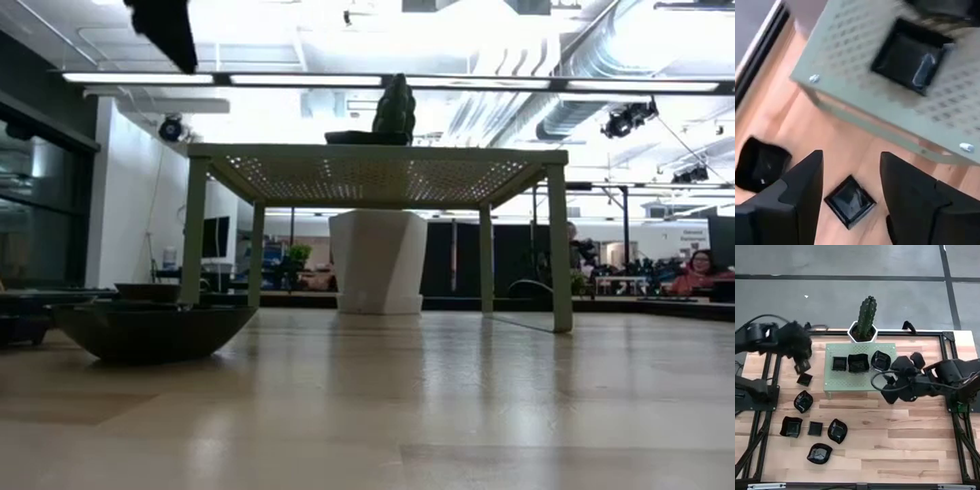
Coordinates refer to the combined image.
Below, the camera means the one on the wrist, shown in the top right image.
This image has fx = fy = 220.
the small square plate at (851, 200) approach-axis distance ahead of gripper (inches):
8
